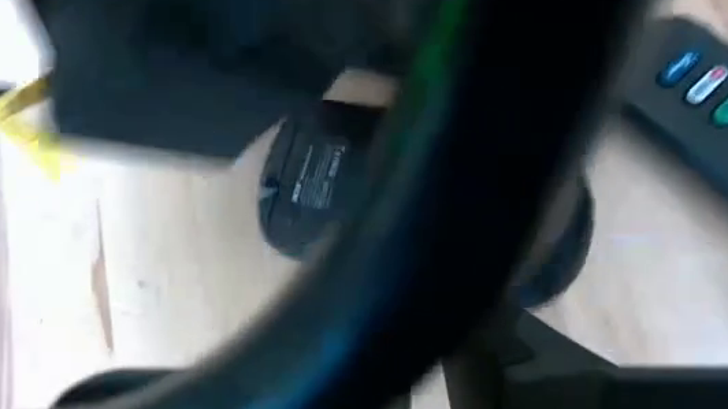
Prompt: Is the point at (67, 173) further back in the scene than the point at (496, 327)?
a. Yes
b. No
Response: a

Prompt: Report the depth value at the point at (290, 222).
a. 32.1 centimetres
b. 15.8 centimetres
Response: b

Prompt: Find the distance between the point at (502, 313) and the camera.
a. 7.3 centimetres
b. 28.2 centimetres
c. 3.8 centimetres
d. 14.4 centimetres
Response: a

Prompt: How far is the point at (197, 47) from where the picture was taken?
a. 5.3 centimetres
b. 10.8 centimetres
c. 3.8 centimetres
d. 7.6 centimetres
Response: d

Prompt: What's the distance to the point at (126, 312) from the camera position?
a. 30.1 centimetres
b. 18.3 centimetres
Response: b

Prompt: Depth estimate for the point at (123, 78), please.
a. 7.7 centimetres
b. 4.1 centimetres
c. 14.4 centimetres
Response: a

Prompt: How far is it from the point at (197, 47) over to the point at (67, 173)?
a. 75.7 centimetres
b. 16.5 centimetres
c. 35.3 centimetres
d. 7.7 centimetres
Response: b

